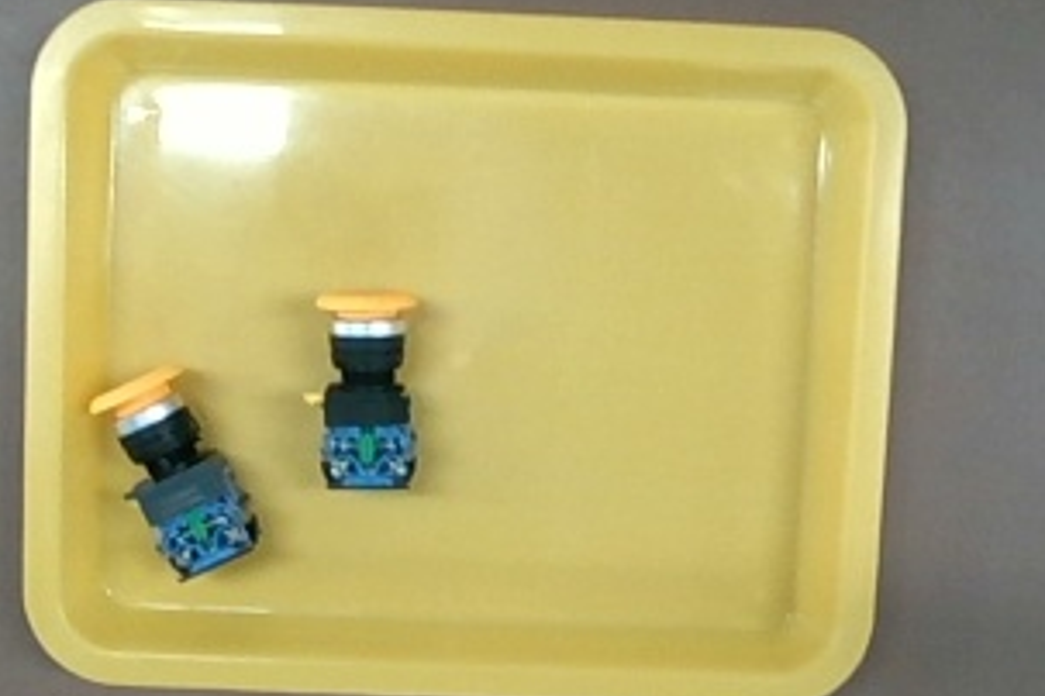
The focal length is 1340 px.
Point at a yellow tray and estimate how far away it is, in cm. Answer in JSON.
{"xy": [636, 253], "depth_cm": 54.2}
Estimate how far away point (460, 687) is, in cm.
53.5
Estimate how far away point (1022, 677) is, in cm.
55.7
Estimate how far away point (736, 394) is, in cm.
54.8
